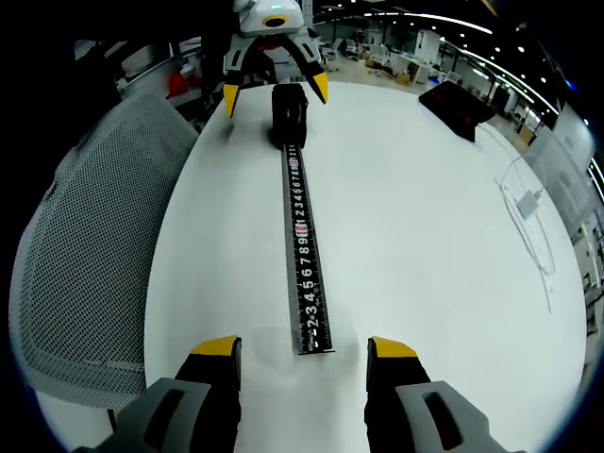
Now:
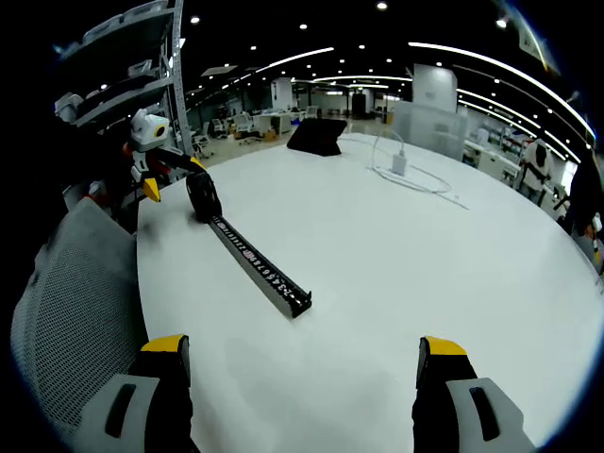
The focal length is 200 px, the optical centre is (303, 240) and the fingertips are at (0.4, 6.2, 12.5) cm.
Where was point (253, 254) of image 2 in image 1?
[306, 230]
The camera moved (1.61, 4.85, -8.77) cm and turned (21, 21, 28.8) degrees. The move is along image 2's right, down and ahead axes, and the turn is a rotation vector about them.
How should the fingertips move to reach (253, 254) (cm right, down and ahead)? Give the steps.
Same point in image 1: (306, 230)
Lens distortion: small
Corrected for the turn = (306, 230) rotated by (-21, -21, -28.8) degrees = (244, 325)
Disparity in y = 325 - 254 = 71 px
Pixels from centre = 325 - 240 = 85 px
Depth = (focal length × move down - pixels from centre × move ahead) / disparity = (200 × 4.85 - 85 × (-8.77)) / 71 = (970 - (-745.45)) / 71 = 1715.45 / 71 = 24.2 cm
Right of the camera ≈ -6.2 cm
Down from the camera ≈ 1.7 cm
Offset = (right, down, depth) - fingertips = (-6.2, 1.7, 24.2) - (0.4, 6.2, 12.5) = (-6.6, -4.5, 11.7) cm
Between the fingers? no
